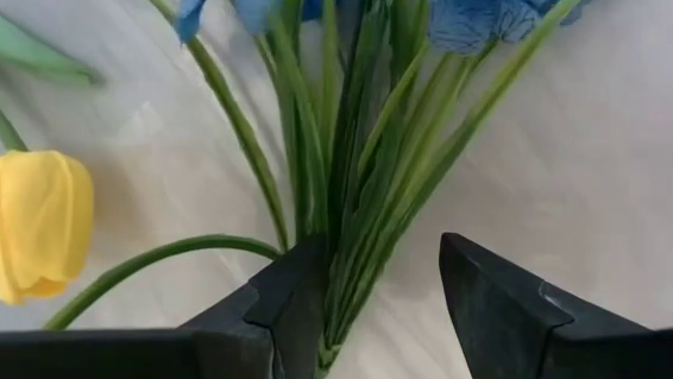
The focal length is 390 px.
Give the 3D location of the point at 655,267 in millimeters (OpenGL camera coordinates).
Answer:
(96, -24, -112)

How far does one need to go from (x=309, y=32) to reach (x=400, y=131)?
4.1 centimetres

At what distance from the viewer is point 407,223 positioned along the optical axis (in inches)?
4.65

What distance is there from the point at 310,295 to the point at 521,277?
1.71 inches

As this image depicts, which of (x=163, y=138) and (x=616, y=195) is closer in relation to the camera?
(x=616, y=195)

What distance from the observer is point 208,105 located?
12.8cm

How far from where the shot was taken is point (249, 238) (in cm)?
13.0

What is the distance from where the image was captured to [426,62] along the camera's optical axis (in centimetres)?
11.2

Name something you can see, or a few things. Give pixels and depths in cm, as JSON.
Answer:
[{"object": "yellow tulip", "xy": [29, 225], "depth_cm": 10.6}]

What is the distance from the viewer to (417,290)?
124 mm

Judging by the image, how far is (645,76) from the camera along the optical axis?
4.21 inches

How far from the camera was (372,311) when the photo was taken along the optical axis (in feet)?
0.415

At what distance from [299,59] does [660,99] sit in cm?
10.6

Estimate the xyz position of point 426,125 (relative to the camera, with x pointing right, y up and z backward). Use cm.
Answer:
(2.7, 1.9, -11.3)

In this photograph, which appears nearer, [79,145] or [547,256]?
[547,256]

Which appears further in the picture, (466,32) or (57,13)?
(57,13)

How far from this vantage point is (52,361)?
0.037m

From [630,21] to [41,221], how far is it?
0.573 feet
